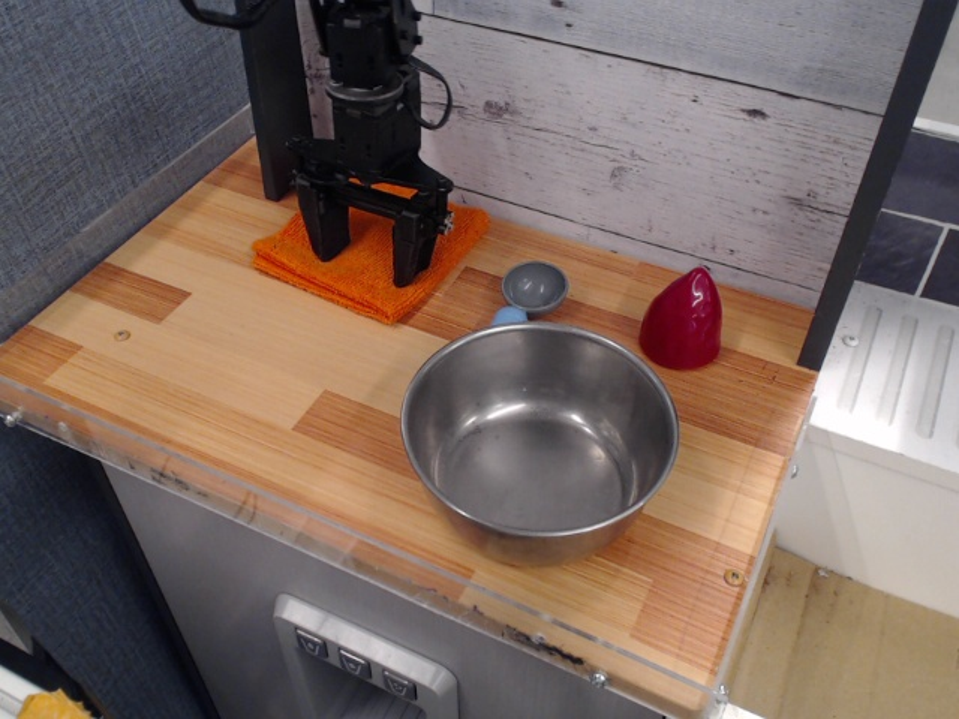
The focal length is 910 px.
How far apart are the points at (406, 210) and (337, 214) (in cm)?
6.2
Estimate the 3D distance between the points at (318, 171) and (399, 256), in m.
0.067
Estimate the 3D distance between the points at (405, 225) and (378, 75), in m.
0.079
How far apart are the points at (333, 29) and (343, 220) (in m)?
0.128
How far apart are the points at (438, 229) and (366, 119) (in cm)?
6.9
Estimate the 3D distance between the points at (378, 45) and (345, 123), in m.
0.048
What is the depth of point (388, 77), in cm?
45.6
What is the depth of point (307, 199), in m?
0.512
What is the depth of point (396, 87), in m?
0.465
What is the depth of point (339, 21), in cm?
44.1
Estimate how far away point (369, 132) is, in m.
0.466
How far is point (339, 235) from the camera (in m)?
0.540
